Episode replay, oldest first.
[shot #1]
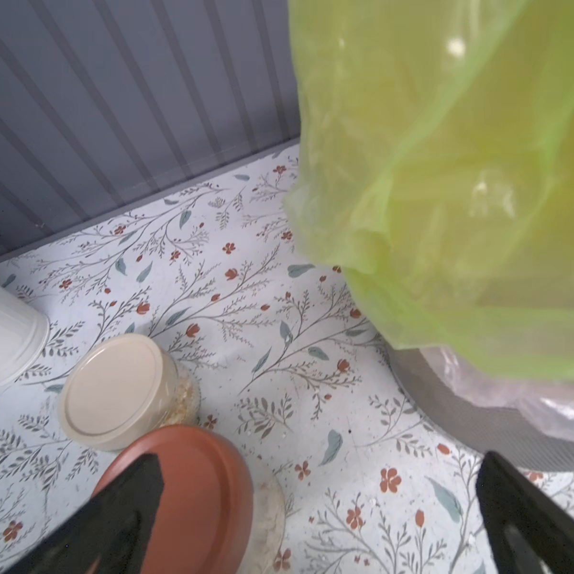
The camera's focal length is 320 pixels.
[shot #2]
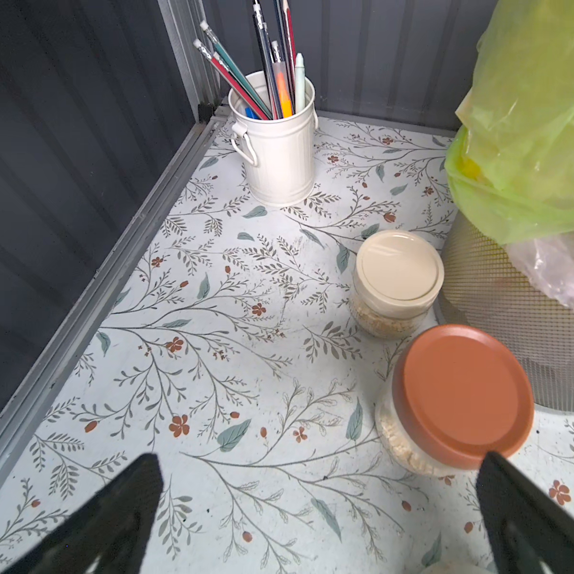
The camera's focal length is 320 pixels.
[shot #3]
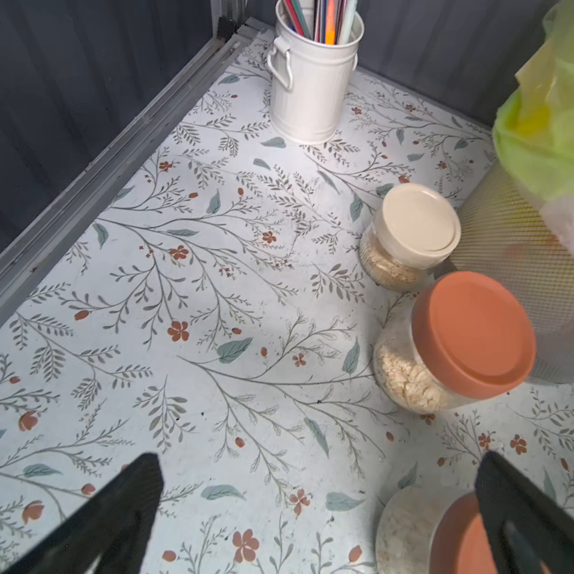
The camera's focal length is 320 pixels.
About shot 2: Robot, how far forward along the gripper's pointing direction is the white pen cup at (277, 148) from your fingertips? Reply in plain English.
About 31.6 cm along the axis.

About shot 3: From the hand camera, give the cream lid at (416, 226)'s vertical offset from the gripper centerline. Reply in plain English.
Looks like 0.1 cm up.

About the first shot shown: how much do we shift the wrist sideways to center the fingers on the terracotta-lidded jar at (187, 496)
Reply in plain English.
It comes to 6.4 cm left.

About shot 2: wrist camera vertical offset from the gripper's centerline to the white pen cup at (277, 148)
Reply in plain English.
About 5.5 cm up.

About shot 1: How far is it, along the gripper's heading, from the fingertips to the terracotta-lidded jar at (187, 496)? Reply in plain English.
Approximately 3.6 cm.

